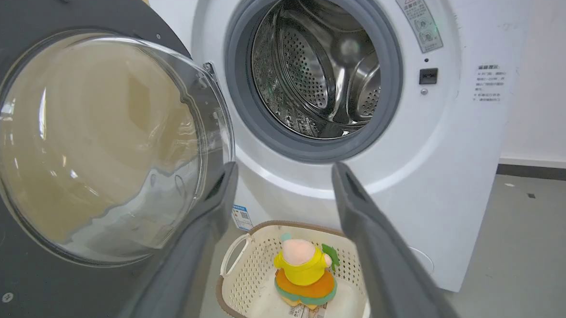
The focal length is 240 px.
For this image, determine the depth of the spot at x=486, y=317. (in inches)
~18.2 in
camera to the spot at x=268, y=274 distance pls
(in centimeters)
~63.5 cm
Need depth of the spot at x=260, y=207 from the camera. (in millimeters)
~662 mm
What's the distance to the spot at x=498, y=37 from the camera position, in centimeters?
~26.0 cm
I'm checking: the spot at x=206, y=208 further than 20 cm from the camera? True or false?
false
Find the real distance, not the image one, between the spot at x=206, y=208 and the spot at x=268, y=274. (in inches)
~24.6 in
